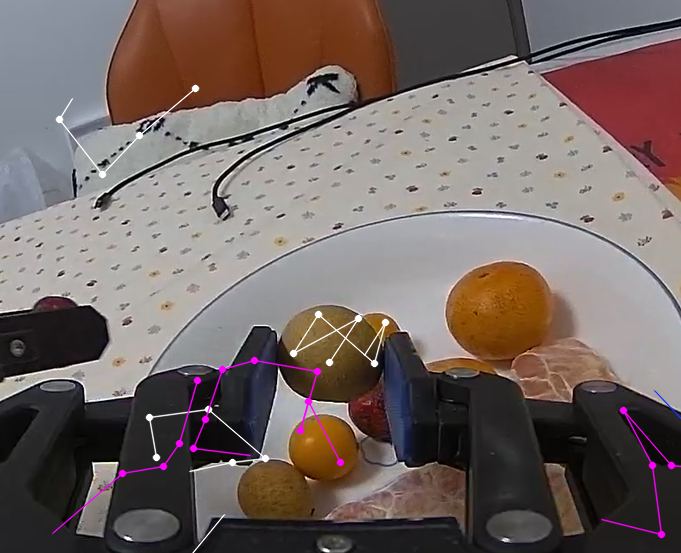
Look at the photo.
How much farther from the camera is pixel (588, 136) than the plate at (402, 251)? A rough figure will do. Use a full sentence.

Along the optical axis, pixel (588, 136) is offset behind the plate at (402, 251) by 10 cm.

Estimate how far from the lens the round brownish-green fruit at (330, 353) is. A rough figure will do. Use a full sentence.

In this image, the depth of the round brownish-green fruit at (330, 353) is roughly 13 cm.

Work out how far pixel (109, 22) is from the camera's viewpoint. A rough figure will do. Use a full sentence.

The camera sees pixel (109, 22) at a depth of 158 cm.

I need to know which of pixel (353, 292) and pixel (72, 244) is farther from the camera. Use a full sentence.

Between pixel (353, 292) and pixel (72, 244), the more distant from the lens is pixel (72, 244).

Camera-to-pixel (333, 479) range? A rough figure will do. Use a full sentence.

Looking through the camera, pixel (333, 479) is about 22 cm away.

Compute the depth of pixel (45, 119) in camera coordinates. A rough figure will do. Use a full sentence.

Looking through the camera, pixel (45, 119) is about 169 cm away.

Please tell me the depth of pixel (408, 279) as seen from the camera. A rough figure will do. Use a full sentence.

From the lens, pixel (408, 279) is about 29 cm away.

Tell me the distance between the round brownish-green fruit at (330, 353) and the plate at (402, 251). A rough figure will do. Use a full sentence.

The vector from the round brownish-green fruit at (330, 353) to the plate at (402, 251) has a length of 17 cm.

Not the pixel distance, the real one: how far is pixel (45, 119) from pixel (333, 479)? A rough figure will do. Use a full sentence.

Going straight from pixel (45, 119) to pixel (333, 479) covers 178 cm.

